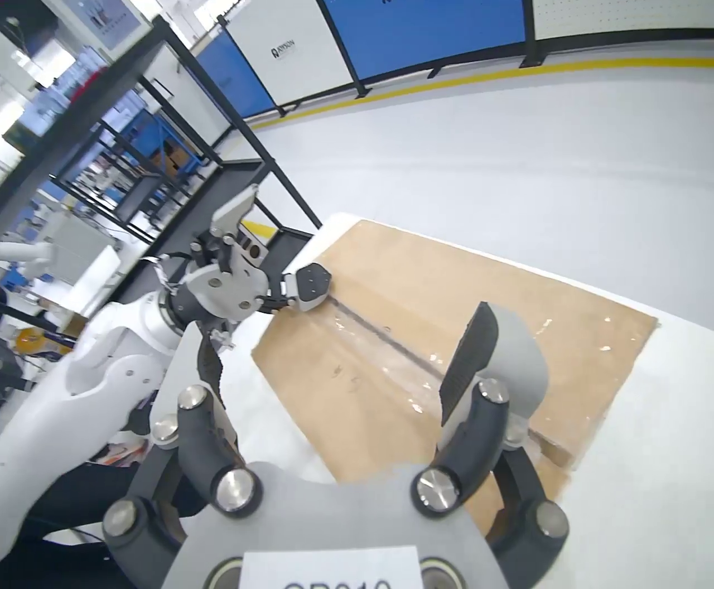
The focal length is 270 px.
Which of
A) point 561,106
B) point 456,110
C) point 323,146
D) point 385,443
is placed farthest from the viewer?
point 323,146

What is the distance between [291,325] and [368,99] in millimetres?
2749

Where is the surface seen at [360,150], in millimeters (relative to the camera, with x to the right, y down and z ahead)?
(91, -1111, 1984)

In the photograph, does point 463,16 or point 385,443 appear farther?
point 463,16

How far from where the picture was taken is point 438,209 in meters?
1.331

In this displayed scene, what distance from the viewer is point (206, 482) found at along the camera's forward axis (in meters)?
0.061

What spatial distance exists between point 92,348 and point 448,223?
4.260 feet

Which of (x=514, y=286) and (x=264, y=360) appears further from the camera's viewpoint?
(x=264, y=360)

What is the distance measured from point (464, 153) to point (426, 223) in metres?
0.512

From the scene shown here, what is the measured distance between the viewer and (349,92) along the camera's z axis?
2.667m

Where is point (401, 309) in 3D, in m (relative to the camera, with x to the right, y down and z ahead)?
(0.050, 0.012, 0.254)

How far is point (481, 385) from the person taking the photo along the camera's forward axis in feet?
0.240

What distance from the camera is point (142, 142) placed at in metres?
2.624

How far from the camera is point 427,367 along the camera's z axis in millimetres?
218

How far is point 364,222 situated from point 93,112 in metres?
0.614

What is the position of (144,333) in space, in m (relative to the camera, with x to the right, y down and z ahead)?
(-0.200, 0.034, 0.264)

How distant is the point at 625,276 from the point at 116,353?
1.249m

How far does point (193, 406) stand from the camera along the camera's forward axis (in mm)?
75

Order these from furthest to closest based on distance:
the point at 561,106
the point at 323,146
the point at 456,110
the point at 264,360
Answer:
the point at 323,146 → the point at 456,110 → the point at 561,106 → the point at 264,360

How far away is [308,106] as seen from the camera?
3046mm

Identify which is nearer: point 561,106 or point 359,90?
point 561,106

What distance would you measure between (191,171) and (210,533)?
12.628 feet

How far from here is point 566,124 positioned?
119.6 centimetres
